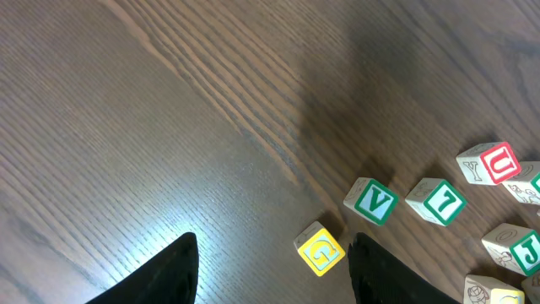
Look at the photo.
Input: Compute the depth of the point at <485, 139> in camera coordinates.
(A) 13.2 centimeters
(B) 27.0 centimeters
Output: (B) 27.0 centimeters
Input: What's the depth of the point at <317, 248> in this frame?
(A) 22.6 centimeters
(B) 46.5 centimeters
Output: (A) 22.6 centimeters
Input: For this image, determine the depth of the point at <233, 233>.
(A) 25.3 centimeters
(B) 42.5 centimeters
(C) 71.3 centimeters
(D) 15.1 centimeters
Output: (A) 25.3 centimeters
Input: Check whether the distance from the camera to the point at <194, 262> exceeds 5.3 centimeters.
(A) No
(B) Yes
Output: (B) Yes
